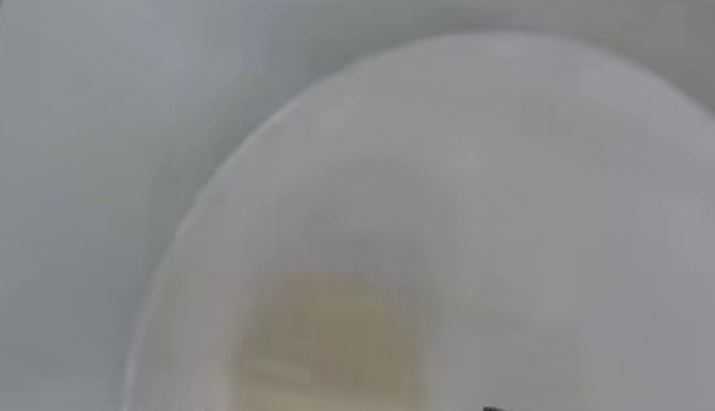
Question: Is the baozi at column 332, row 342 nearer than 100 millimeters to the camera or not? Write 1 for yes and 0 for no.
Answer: 0

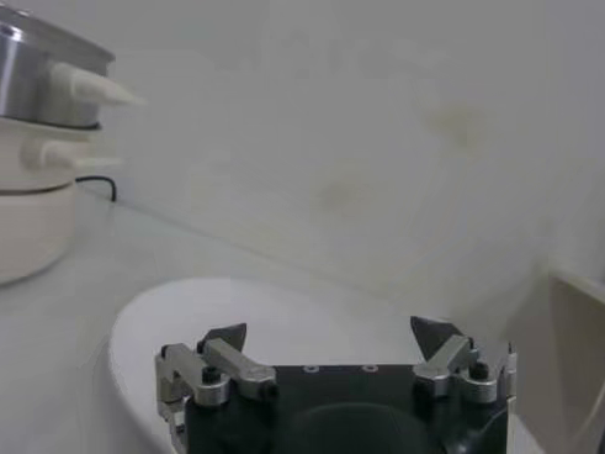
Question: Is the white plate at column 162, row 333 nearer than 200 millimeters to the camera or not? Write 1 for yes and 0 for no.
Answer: 0

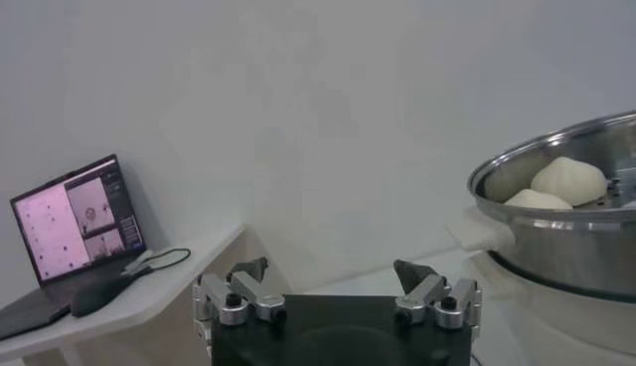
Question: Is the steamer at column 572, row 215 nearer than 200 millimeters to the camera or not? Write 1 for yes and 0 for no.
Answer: 0

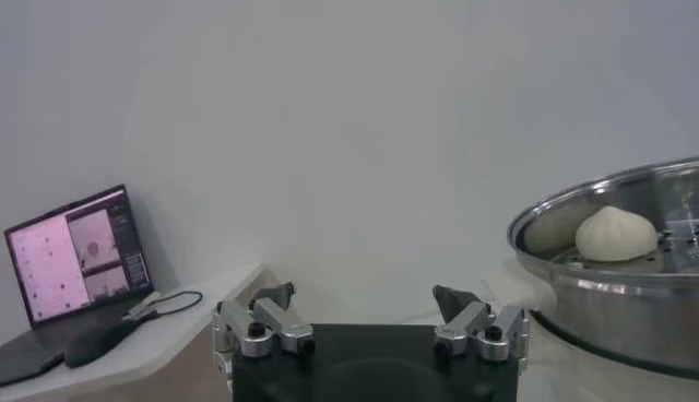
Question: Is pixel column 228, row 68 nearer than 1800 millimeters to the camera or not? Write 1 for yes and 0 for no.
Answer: 1

